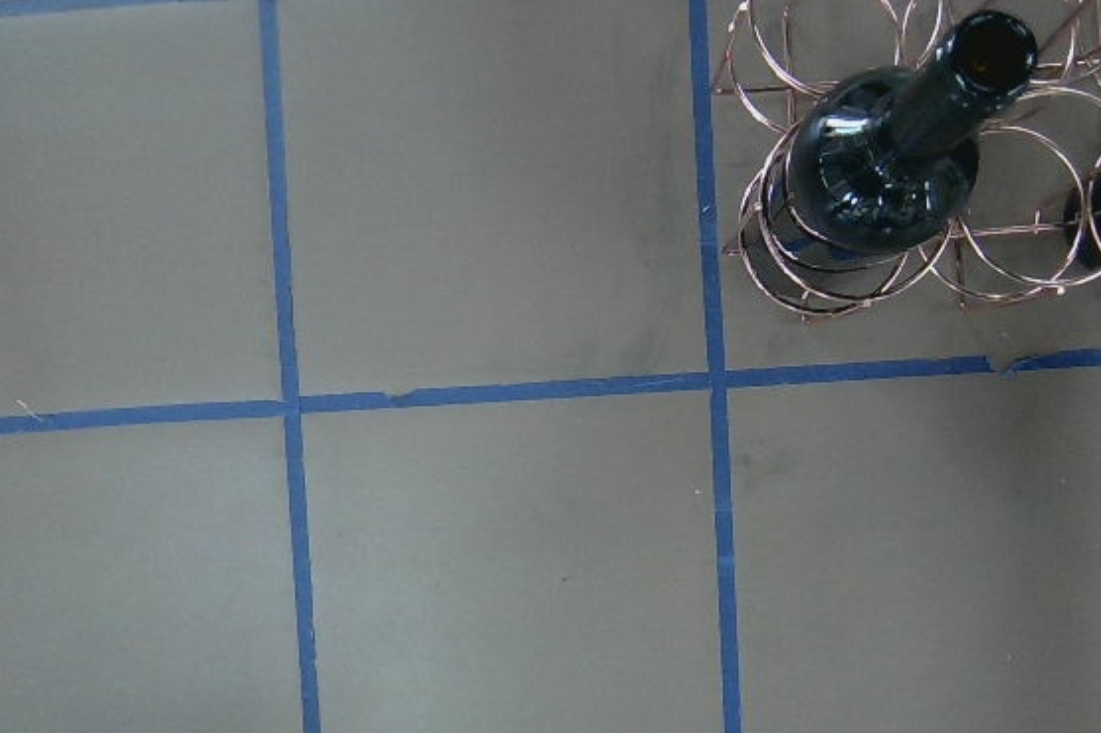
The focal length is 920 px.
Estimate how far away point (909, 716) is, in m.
0.528
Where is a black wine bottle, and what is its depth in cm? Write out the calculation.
Position in the image: (880, 169)
Opposite edges: (870, 72), (948, 223)
Apparent size = √((948 - 870)² + (223 - 72)²) = 170 px
Physical size ≈ 6.5 cm
Depth = focal length · physical size / apparent size = 920 · 6.5 / 170 = 35.2 cm
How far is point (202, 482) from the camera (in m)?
0.531
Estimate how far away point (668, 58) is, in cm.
51.4
